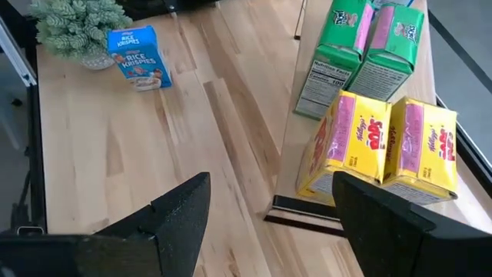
Tell me whether the jaws would still fall short of the yellow boxes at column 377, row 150 once pushed 1 inch along their axis. (yes/no) Answer: Yes.
How far is the loose blue box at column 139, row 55 from the end of the gripper fingers, in inches? Answer: 16.0 inches.
With respect to the gripper, is the yellow boxes located on the left or on the right? Answer: Right.
